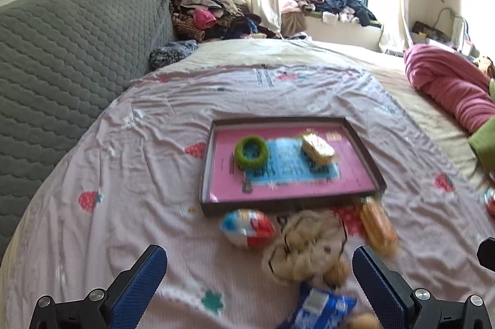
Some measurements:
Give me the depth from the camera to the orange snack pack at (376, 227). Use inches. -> Roughly 10.9 in.
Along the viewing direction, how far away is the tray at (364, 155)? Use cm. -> Roughly 40.5 cm.
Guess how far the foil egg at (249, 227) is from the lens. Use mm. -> Roughly 270 mm.
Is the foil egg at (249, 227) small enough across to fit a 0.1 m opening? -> Yes.
